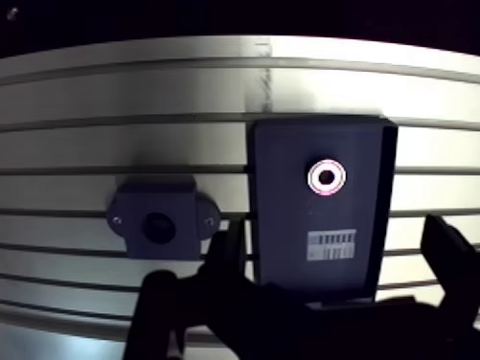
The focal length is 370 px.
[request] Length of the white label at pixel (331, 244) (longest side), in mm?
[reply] About 51 mm.
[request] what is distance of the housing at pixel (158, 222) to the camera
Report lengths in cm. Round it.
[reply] About 35 cm.
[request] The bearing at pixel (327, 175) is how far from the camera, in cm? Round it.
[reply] About 34 cm.
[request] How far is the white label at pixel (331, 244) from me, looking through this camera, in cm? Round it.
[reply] About 38 cm.
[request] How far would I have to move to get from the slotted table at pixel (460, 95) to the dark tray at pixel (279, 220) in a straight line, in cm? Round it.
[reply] About 22 cm.
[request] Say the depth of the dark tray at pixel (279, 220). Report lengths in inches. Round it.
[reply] About 14 in.
